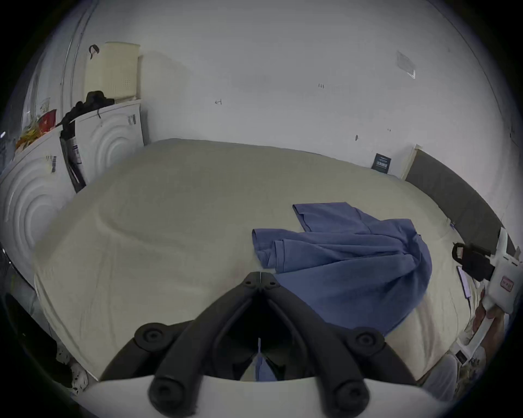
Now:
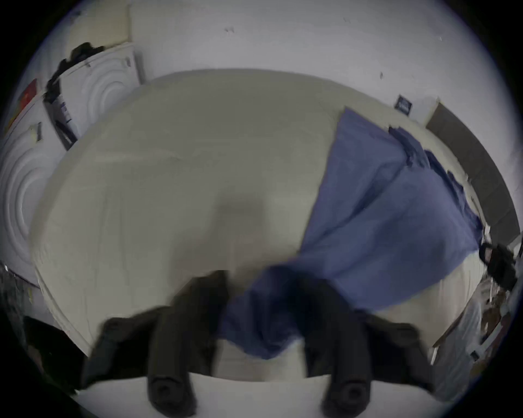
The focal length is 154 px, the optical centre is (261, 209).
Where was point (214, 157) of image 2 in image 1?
[167, 250]
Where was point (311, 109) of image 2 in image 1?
[256, 203]
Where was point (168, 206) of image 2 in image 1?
[137, 276]
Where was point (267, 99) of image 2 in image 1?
[223, 194]
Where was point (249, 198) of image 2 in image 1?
[177, 282]
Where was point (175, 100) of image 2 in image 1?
[160, 183]
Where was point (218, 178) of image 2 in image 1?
[165, 266]
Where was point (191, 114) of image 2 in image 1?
[164, 206]
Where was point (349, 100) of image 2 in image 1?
[310, 179]
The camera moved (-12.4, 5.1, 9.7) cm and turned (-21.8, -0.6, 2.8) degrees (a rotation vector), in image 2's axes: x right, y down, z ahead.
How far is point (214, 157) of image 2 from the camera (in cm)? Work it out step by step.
Match in image 1: (167, 250)
Lens distortion: too large to triangulate
Depth ≈ 18.0 cm
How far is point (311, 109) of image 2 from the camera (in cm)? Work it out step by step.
Match in image 1: (256, 203)
Lens distortion: too large to triangulate
Depth ≈ 28.2 cm
